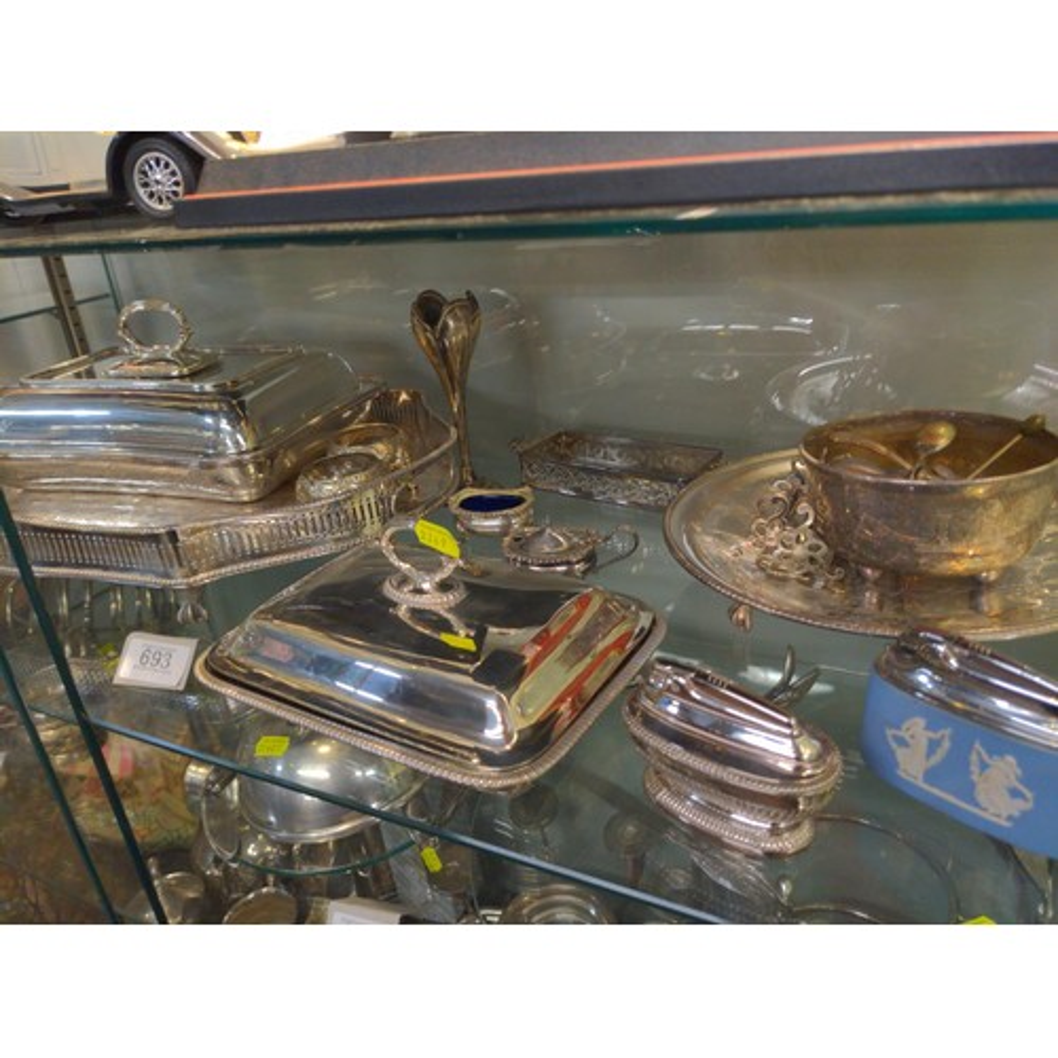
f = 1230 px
[request] Tell me how long the white price sticker is, end to end.
[reply] 0.051 m
